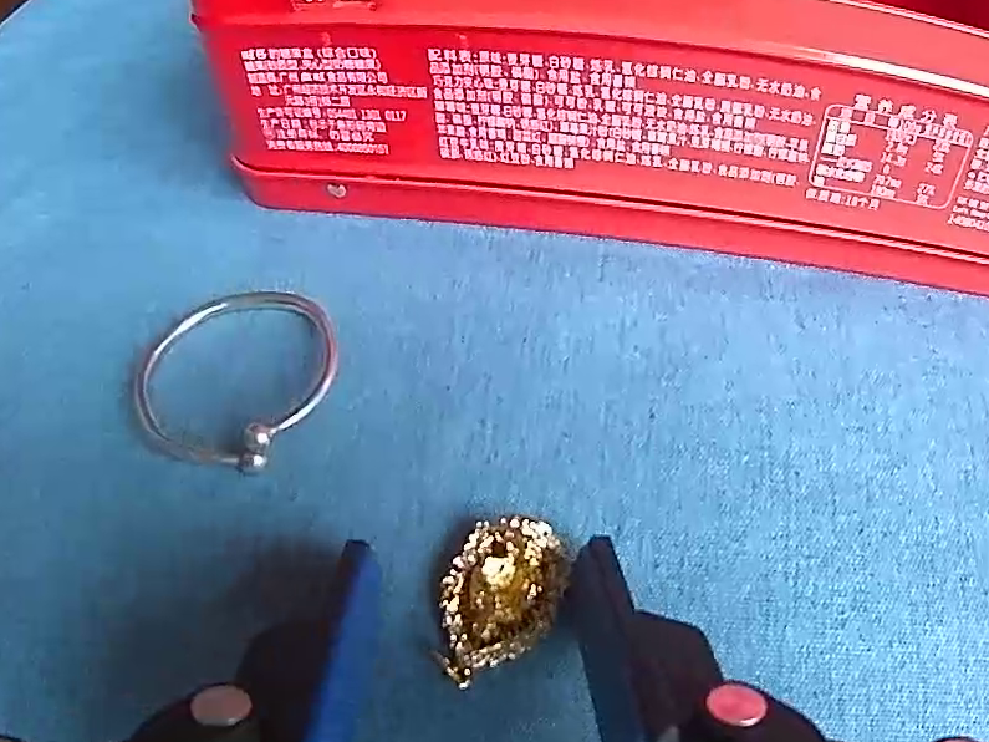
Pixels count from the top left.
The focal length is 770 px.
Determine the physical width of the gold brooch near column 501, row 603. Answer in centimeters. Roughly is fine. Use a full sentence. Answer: The breadth of the gold brooch near column 501, row 603 is about 2 cm.
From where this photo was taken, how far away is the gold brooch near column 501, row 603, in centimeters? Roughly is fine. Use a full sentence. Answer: The estimated depth of the gold brooch near column 501, row 603 from the camera is 12 cm.
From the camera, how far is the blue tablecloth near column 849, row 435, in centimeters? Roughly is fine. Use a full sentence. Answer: Relative to the camera, the blue tablecloth near column 849, row 435 sits at a depth of 14 cm.
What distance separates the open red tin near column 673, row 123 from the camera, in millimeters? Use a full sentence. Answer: Measured from the camera, the open red tin near column 673, row 123 is 147 mm away.
